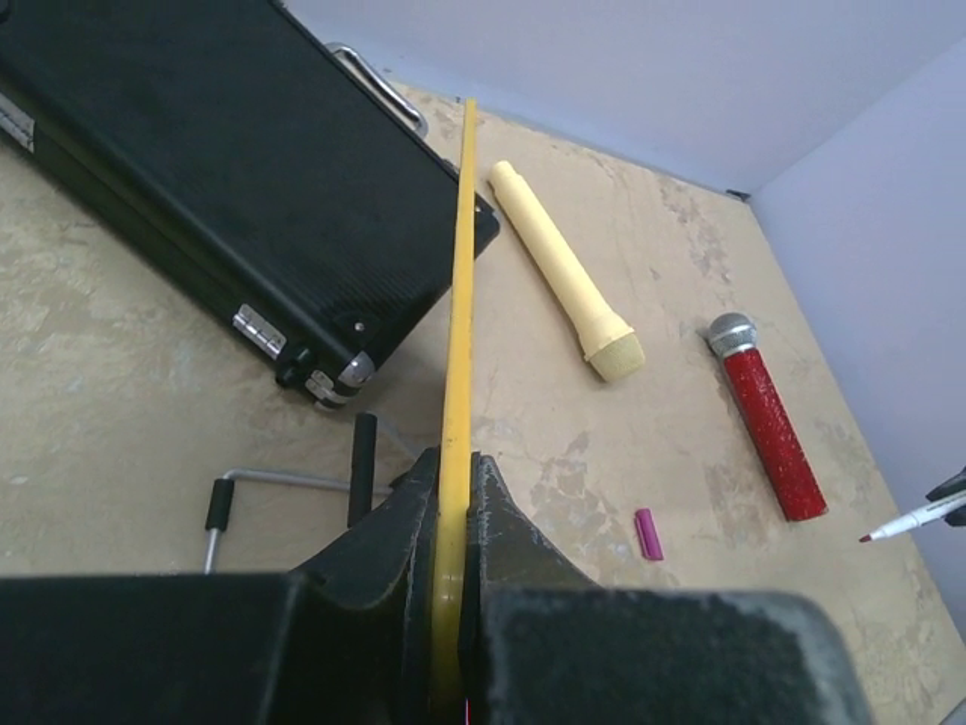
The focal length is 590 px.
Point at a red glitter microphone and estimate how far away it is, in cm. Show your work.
Location: (732, 336)
Opposite edges: (723, 316), (812, 516)
Apparent size = √((812 − 723)² + (516 − 316)²) = 219 px
True size ≈ 22.5 cm
Distance from the camera = focal length × true size ÷ apparent size = 590 × 22.5 ÷ 219 = 60.6 cm
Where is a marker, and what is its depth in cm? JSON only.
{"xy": [938, 509], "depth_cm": 35.9}
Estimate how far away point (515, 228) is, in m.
0.564
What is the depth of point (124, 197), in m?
0.313
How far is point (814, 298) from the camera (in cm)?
90.0
